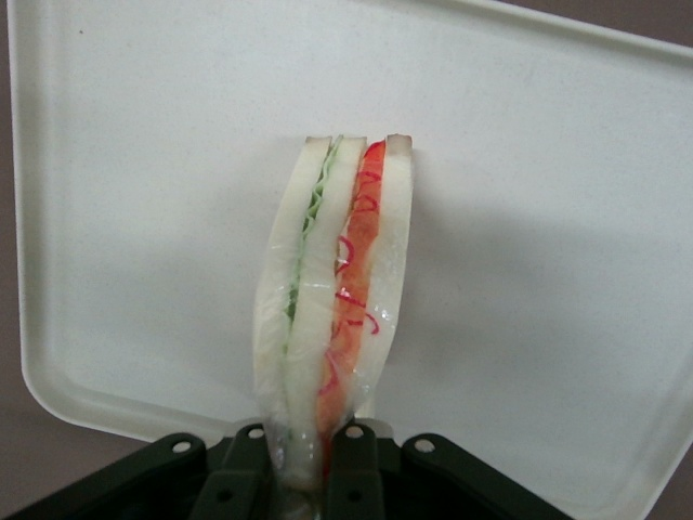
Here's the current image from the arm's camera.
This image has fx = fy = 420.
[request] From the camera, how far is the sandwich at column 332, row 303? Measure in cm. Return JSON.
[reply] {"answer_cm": 13.4}
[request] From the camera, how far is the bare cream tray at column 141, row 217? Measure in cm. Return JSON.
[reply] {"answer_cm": 22.2}
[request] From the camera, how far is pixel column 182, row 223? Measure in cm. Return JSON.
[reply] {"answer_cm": 22.1}
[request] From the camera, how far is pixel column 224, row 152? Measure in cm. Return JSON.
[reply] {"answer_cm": 20.8}
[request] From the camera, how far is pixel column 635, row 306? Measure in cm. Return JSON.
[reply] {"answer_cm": 21.6}
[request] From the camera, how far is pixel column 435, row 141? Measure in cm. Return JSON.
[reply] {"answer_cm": 19.8}
